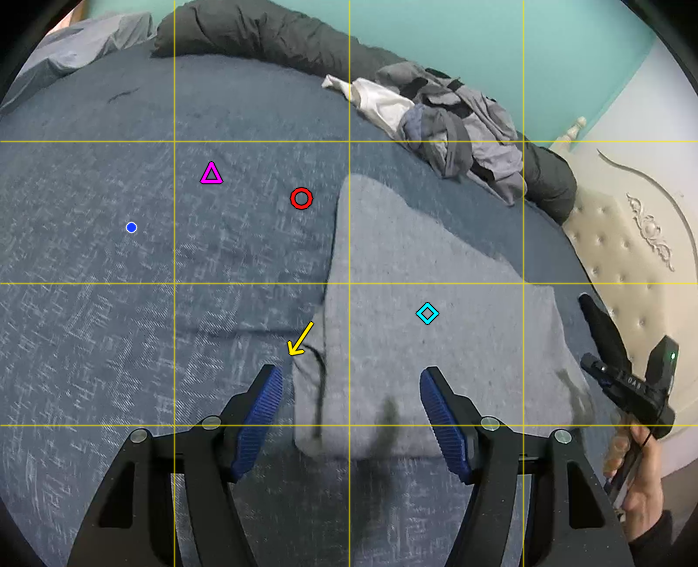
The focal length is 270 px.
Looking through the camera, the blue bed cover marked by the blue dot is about 17cm away.
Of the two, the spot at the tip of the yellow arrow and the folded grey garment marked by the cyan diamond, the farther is the folded grey garment marked by the cyan diamond.
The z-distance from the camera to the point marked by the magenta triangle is 24cm.
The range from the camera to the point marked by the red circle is 28cm.
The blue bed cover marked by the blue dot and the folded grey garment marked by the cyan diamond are 30cm apart.
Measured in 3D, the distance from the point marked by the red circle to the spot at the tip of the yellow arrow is 18cm.
